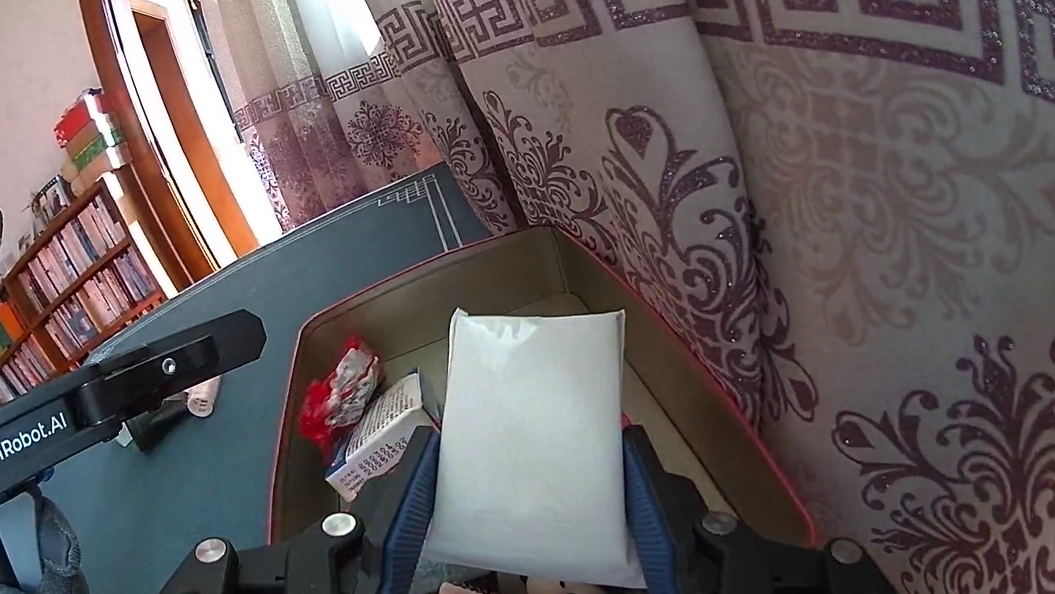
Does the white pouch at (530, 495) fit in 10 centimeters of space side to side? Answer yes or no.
Yes

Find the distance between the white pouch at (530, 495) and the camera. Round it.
4 inches

